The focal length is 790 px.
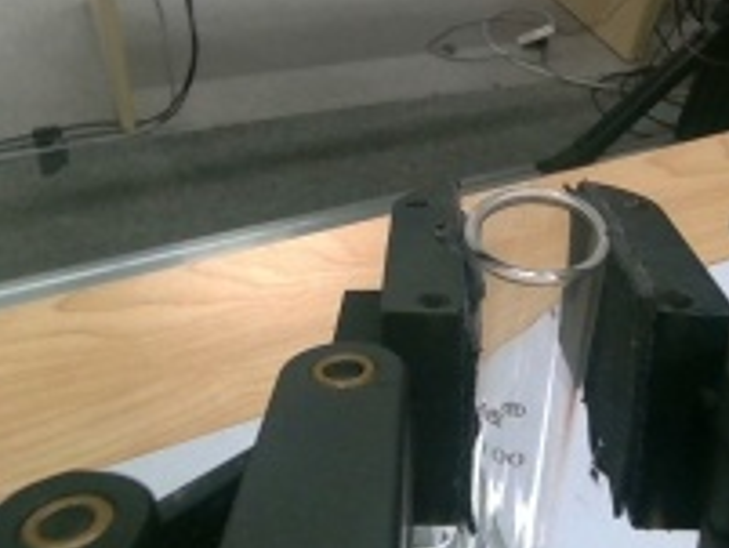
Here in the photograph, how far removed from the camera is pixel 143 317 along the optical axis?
1.103ft

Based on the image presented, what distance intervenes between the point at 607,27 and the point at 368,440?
196.5cm

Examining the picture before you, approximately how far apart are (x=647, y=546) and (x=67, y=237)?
48.40 inches

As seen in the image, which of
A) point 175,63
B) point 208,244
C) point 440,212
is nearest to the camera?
point 440,212

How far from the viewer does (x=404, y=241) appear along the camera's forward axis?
9.4 centimetres

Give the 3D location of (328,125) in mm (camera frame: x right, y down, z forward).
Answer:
(-69, -299, 1583)

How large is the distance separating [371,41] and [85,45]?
627 millimetres

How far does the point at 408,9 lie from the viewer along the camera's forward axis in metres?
1.95

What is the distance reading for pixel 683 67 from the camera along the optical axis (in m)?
1.40

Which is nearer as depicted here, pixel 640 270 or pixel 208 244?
pixel 640 270

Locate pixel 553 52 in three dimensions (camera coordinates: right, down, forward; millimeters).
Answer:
(453, -530, 1829)

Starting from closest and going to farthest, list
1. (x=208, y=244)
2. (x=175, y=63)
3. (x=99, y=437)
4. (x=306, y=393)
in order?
(x=306, y=393) → (x=99, y=437) → (x=208, y=244) → (x=175, y=63)

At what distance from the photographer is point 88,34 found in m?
1.78

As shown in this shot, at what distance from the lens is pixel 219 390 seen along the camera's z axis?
31.2 centimetres

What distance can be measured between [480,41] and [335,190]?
667 mm

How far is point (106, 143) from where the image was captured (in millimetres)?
1510

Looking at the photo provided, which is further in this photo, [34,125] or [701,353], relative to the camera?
[34,125]

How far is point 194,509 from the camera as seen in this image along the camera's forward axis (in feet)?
0.23

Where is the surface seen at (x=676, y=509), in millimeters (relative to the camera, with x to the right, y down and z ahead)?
(34, 25, 83)

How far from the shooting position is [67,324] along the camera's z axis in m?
0.33

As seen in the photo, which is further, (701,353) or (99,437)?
(99,437)

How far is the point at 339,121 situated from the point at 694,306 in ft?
5.08

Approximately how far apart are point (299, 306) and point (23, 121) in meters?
1.38
